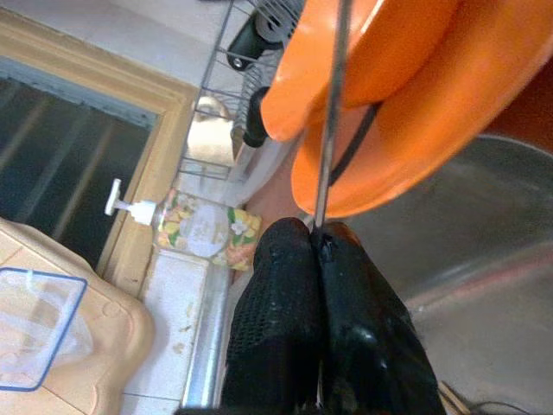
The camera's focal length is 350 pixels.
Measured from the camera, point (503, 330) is 28.0 cm away.
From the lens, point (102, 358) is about 40.8 cm away.
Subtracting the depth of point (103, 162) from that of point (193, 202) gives -22.5 cm.
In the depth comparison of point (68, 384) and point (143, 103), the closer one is point (68, 384).
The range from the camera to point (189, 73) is 74.8 cm.
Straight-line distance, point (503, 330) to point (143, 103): 71.4 cm.
